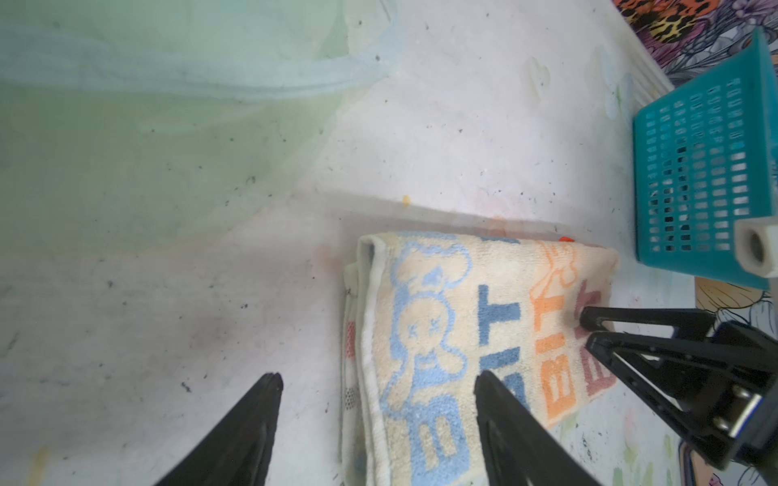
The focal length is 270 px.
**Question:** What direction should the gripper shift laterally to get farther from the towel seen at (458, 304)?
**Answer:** Left.

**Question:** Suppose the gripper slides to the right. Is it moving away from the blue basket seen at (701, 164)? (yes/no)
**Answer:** No.

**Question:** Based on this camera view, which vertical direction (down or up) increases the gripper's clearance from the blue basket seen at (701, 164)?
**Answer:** Down.

